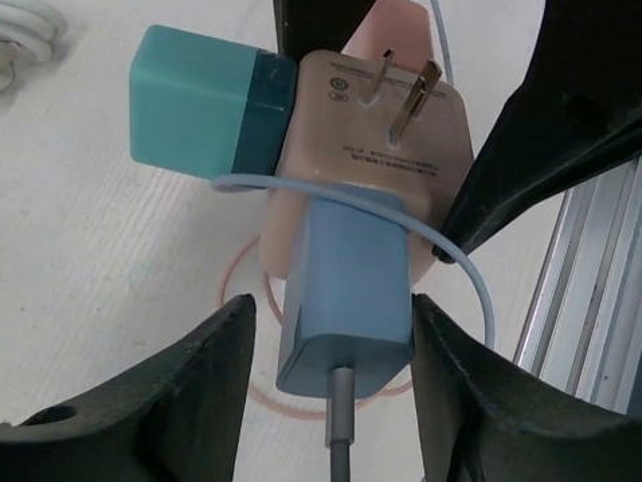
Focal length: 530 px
Q: Would you say the spot at 122,322 is behind the spot at 224,100, depth-wise, from the camera's view?
A: Yes
Q: Of the spot at 16,62 and the spot at 481,101, which sits deeper in the scene? Use a full sentence.
A: Of the two, the spot at 16,62 and the spot at 481,101, the farther is the spot at 481,101.
Q: How far back from the lens is the spot at 623,55? Use a full sentence.
A: Relative to the camera, the spot at 623,55 sits at a depth of 6.2 centimeters.
Q: Along the viewing direction, how far away is the spot at 492,97? Use a full sentence.
A: The range from the camera to the spot at 492,97 is 34.7 centimeters.
Q: Is the spot at 306,428 less than 60 centimeters from the camera?
A: Yes
Q: Straight-line distance, the spot at 306,428 to the spot at 224,100? Use a full sentence.
A: The 3D distance between the spot at 306,428 and the spot at 224,100 comes to 20.7 centimeters.
